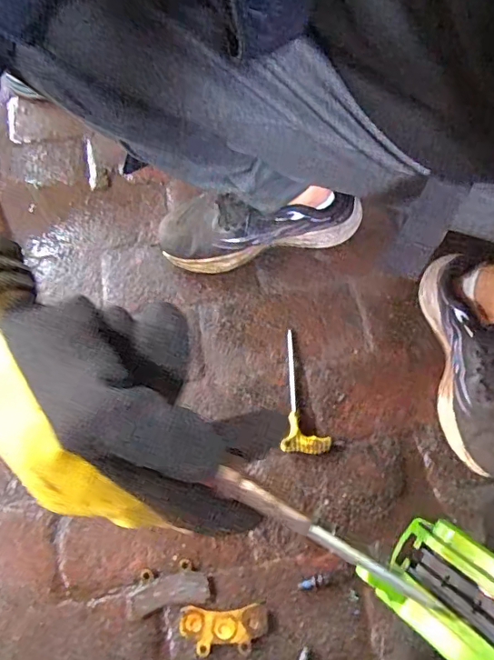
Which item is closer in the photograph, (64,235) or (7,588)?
(7,588)

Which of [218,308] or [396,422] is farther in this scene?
[218,308]

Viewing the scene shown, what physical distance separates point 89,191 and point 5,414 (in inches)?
23.06

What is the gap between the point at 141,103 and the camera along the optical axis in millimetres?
355

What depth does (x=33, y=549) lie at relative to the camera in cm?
53.1

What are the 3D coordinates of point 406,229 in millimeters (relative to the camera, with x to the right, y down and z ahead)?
(125, -78, 399)

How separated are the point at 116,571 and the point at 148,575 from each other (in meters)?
0.033

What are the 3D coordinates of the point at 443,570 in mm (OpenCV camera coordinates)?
(120, 147, 311)

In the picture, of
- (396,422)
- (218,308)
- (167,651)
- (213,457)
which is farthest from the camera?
(218,308)

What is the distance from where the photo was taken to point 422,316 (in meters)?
0.628

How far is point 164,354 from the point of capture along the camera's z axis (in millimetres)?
234

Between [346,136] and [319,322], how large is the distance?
0.909ft

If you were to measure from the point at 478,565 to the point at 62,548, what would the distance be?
0.414 m

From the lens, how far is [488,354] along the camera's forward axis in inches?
20.72

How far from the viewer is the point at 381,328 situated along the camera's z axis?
2.065ft

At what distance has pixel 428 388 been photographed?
59.8 centimetres

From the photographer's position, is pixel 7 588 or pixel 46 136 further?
pixel 46 136

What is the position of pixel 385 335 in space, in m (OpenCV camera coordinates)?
(0.170, 0.006, 0.627)

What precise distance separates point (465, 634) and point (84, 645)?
0.377 meters

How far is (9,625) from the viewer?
0.511 m

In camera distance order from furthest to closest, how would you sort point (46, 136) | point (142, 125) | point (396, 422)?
1. point (46, 136)
2. point (396, 422)
3. point (142, 125)

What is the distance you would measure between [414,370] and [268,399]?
0.178m

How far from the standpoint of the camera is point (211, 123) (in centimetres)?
38.6
